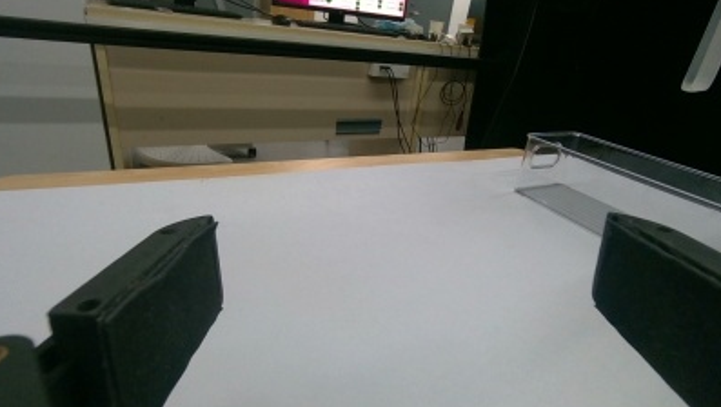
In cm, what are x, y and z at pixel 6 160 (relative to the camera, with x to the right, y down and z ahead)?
(-104.0, -12.5, 116.4)

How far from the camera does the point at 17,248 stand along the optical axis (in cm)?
28.1

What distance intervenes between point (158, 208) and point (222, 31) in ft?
3.618

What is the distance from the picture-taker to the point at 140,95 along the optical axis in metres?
1.280

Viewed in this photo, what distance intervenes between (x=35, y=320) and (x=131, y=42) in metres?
0.936

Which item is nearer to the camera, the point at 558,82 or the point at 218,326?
the point at 218,326

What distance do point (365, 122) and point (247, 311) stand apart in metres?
1.485

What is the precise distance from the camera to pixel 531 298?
28.8 centimetres

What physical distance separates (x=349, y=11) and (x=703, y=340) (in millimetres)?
1932

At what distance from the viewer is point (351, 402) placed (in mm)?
194

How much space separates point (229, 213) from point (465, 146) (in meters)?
1.405

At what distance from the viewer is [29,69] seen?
1103mm

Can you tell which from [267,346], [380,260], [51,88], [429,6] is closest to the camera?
[267,346]

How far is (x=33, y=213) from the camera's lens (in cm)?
32.4

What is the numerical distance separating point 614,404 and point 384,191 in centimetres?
29.0

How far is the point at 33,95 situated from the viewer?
1.129 meters

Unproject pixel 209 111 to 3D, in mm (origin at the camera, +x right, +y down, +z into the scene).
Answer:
(-531, -323, 1395)

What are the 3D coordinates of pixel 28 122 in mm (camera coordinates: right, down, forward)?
(-964, -234, 1149)

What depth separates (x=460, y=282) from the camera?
30.0cm

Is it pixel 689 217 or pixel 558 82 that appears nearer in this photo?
pixel 689 217

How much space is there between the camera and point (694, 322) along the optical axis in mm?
69

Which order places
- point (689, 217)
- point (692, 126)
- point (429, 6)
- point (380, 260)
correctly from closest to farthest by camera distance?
1. point (380, 260)
2. point (689, 217)
3. point (692, 126)
4. point (429, 6)

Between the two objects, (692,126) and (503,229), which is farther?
(692,126)
